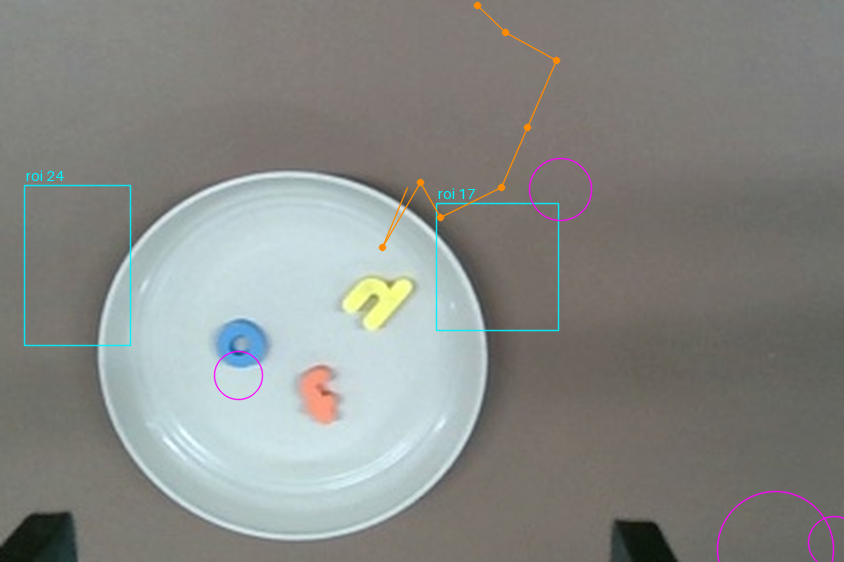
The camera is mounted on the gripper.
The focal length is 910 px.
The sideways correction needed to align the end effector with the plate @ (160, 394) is 121 millimeters left.
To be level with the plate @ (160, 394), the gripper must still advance 316 millimeters.
